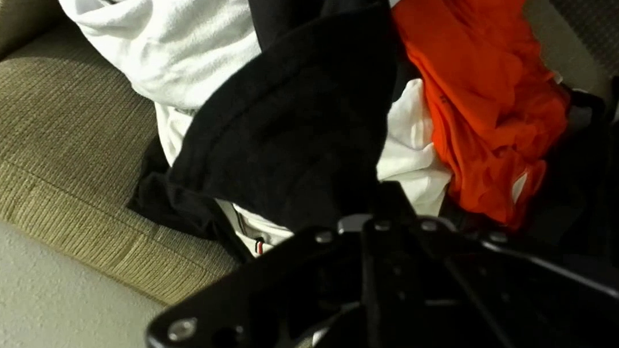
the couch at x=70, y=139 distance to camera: 0.526 meters
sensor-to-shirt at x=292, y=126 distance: 0.160 meters
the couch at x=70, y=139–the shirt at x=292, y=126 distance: 0.470 meters
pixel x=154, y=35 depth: 0.431 meters
